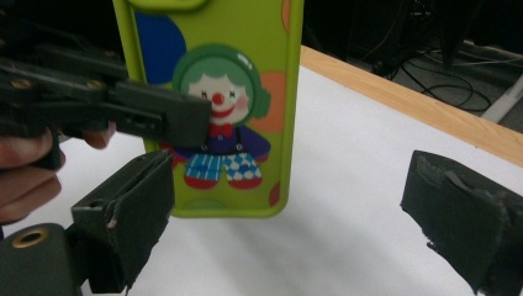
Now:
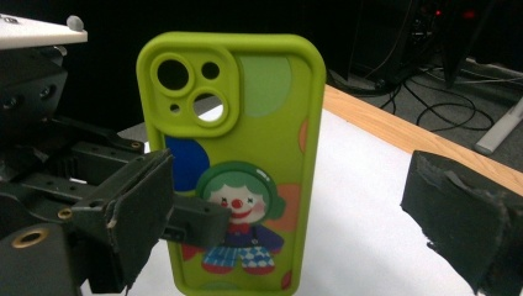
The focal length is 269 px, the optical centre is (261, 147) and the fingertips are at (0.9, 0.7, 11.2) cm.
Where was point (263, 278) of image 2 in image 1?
[250, 193]
